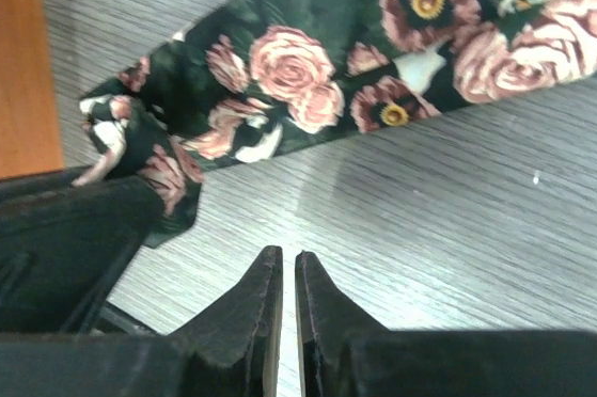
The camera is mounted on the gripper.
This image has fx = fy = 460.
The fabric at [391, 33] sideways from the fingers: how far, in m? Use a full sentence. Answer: Measured left/right from the fingertips, the fabric at [391, 33] sits 0.025 meters to the right.
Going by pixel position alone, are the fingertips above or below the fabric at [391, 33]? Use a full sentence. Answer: In the camera image, the fingertips are below the fabric at [391, 33].
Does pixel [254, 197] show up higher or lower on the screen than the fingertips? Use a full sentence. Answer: In the photo, pixel [254, 197] appears higher than the fingertips.
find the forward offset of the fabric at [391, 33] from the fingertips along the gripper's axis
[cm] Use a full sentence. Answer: Looking down the gripper's axis, the fingertips are behind the fabric at [391, 33] by 1.9 centimeters.
